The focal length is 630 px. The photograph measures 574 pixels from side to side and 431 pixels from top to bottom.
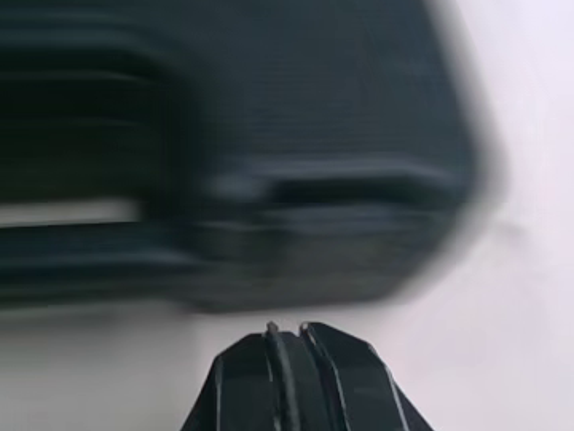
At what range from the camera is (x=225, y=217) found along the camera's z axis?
11.3 centimetres

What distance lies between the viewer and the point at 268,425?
2.54 inches

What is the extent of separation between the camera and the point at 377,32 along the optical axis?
13.4 centimetres

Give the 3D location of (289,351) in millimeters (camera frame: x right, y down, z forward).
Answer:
(0, 17, 76)

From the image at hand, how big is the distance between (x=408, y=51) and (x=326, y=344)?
77 millimetres

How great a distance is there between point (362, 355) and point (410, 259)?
67mm

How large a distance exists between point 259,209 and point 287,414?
0.05 metres

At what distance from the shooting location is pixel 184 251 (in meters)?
0.12

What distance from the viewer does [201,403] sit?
0.07 meters

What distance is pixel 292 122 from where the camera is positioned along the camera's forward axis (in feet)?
0.39

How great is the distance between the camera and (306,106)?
12.1cm

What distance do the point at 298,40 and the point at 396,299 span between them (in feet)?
0.23

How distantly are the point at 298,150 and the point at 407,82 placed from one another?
0.098 ft

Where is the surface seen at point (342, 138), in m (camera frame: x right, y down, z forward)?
(0.010, -0.014, 0.119)

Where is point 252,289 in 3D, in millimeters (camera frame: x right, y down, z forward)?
(-8, 17, 138)

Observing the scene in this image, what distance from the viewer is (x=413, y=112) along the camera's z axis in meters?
0.13

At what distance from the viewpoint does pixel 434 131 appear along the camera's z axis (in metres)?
0.12
